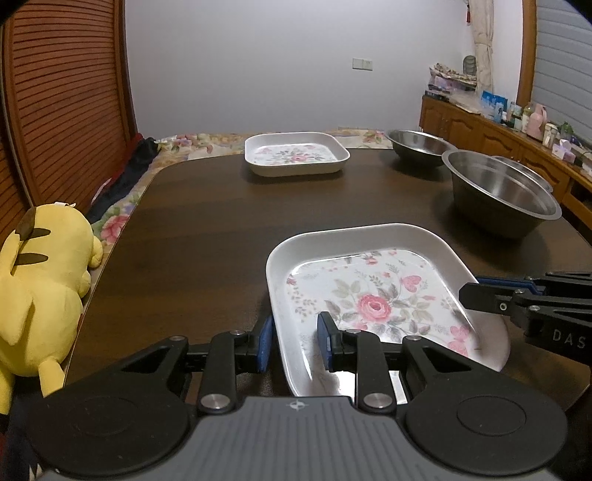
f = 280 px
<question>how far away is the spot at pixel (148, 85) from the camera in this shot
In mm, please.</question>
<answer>about 1537 mm</answer>
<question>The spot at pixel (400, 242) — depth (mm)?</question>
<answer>about 216 mm</answer>
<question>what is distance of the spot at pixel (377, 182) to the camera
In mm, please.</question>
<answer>about 342 mm</answer>
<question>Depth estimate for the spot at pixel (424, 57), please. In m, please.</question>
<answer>about 1.661 m</answer>
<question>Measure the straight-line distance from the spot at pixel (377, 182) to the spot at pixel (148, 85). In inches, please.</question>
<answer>about 82.2 in</answer>
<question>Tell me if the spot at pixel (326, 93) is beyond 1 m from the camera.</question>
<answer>yes</answer>
